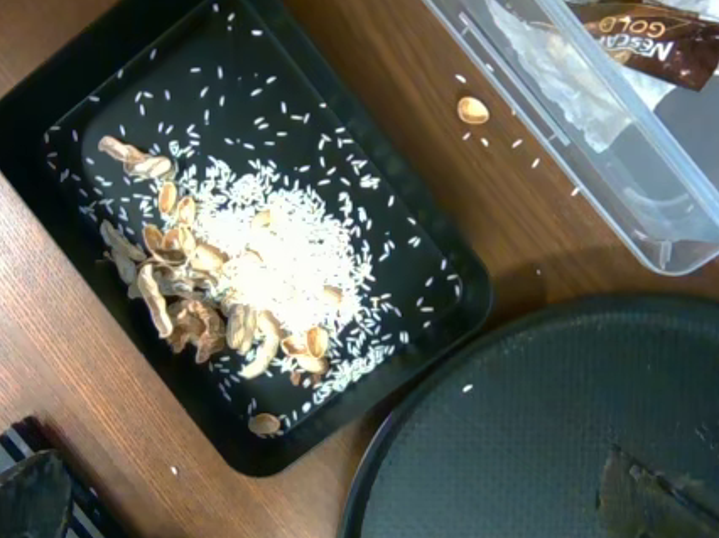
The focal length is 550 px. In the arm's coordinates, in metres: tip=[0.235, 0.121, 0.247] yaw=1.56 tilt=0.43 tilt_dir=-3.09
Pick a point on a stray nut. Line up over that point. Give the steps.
Stray nut: pixel (473, 112)
Spot straight below the gripper: (349, 326)
Gap right in the picture ≈ 0.077 m
Gap up in the picture ≈ 0.137 m
Picture right, in the arm's axes = (cos(yaw), sin(yaw)) = (cos(1.56), sin(1.56)) = (0.011, 1.000)
Picture up, in the arm's axes = (-sin(yaw), cos(yaw)) = (-1.000, 0.011)
Move = gap right × picture right + gap up × picture up = 0.077 × (0.011, 1.000) + 0.137 × (-1.000, 0.011) = (-0.136, 0.079) m
Goal = tip + move = (0.235, 0.121) + (-0.136, 0.079) = (0.099, 0.200) m
Length of the move = √((-0.136)² + 0.079²) = 0.157 m
Lined up to begin with (within 0.02 m)? 0.157 ≥ 0.02, so no
